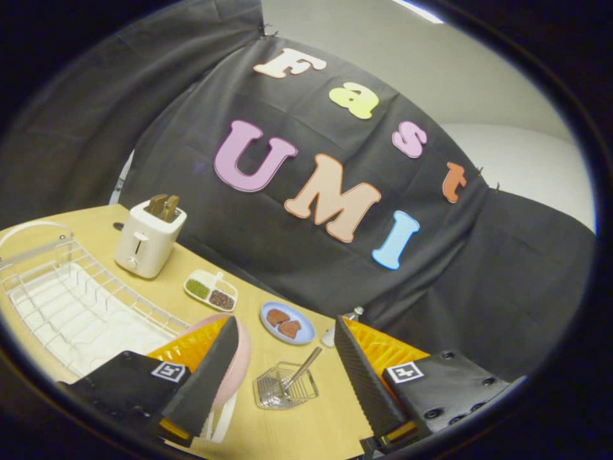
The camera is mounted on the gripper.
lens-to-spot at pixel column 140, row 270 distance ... 15.2 inches
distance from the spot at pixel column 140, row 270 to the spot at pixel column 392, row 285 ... 40.8 inches
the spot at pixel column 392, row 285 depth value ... 37.6 inches
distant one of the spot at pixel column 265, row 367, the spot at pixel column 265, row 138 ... The spot at pixel column 265, row 138
